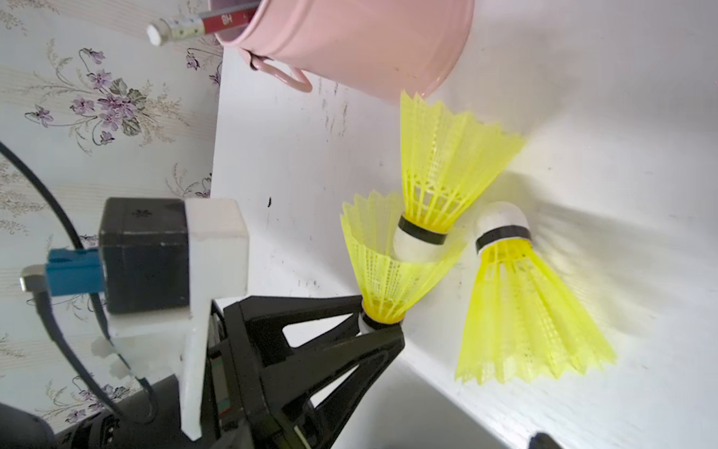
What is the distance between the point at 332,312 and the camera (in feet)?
0.660

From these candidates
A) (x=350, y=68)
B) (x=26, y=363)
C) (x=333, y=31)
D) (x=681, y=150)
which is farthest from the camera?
(x=26, y=363)

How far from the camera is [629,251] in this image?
0.471ft

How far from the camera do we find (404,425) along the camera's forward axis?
23.4 cm

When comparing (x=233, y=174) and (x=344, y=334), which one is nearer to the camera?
(x=344, y=334)

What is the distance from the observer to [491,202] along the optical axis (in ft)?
0.632

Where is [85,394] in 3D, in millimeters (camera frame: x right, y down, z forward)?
(-430, 252, 579)

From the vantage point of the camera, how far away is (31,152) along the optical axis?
0.486 meters

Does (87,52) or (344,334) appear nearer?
(344,334)

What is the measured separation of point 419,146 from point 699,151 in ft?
0.354

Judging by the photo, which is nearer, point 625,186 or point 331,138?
point 625,186

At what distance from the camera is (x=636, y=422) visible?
0.454 ft

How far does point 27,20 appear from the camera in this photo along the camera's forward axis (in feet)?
1.507

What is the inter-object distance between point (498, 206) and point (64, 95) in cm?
56.5

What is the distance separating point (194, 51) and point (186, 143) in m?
0.124

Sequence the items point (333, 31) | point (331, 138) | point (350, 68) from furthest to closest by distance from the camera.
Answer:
point (331, 138), point (350, 68), point (333, 31)

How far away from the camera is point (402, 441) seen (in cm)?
23.5

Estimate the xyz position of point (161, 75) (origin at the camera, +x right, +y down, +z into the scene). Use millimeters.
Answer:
(-281, -196, 546)

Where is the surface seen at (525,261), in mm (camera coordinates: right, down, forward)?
(75, 16, 157)

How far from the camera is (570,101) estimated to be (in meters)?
0.164

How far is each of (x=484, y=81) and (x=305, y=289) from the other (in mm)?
219

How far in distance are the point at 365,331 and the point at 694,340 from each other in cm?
14.0

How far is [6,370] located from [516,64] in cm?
71.0
